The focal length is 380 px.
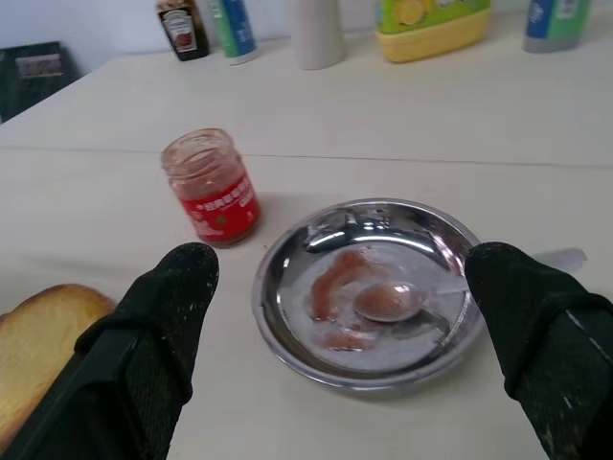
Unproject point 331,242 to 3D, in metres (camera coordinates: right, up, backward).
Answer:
(0.023, -0.009, -0.284)

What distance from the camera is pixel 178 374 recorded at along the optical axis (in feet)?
0.245

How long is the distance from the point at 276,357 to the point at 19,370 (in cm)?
16.3

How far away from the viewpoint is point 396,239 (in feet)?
0.888

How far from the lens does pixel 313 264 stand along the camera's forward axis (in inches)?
10.82

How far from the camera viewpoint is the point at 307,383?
213mm

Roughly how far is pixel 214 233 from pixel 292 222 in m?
0.065

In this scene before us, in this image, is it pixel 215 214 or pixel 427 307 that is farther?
pixel 215 214

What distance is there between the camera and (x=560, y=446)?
0.066 meters

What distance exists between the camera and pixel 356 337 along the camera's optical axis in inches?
8.96

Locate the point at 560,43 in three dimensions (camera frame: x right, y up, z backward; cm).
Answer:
(30.1, 21.8, -43.6)

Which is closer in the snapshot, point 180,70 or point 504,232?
point 504,232

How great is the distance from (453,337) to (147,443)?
0.563ft

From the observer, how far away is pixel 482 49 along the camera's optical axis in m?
0.492

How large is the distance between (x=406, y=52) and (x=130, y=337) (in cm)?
52.9

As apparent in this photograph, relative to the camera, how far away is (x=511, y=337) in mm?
79

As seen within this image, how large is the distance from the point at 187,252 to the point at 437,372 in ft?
0.474

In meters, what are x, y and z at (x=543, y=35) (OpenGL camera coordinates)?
(0.281, 0.227, -0.436)

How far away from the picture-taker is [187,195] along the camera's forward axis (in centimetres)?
28.3

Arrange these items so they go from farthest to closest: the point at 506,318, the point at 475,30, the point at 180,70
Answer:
the point at 180,70, the point at 475,30, the point at 506,318

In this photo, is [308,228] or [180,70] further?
[180,70]

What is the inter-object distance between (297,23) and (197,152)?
34.4 cm

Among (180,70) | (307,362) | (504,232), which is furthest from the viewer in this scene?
(180,70)
